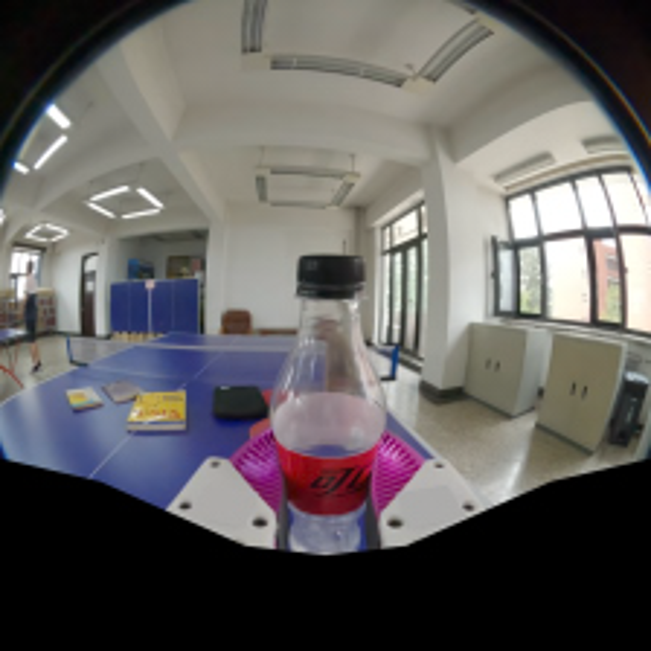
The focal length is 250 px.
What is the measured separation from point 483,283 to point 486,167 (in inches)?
64.69

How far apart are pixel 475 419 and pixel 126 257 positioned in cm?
954.6

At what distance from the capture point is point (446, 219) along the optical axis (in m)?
2.602

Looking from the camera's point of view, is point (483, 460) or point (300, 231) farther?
point (300, 231)

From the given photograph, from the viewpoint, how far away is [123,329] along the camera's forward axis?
17.432 feet

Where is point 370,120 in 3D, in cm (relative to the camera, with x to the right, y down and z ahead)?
(56.6, -259.2, 239.5)

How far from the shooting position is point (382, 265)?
592.1 centimetres

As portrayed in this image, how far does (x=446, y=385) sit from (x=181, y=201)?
22.250 feet

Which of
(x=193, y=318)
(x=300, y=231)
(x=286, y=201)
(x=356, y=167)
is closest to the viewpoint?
(x=356, y=167)

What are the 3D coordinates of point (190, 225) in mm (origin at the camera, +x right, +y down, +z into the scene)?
(-3556, -2608, 5608)

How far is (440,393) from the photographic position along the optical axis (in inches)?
110.18

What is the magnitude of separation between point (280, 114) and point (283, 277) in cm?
431.3

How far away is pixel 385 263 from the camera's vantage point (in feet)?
19.190

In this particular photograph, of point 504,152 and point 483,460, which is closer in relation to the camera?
point 483,460

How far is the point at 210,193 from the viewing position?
13.715ft

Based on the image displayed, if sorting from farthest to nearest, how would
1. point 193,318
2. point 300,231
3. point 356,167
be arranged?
point 300,231 → point 193,318 → point 356,167

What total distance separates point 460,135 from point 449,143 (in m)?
0.291

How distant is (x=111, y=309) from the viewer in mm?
5168

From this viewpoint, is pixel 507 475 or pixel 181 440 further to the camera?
pixel 507 475

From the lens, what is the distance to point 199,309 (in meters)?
5.686

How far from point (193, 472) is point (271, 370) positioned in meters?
0.823

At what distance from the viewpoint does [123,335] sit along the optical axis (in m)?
5.313

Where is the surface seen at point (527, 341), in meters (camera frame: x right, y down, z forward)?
(1.940, 0.162, 1.859)
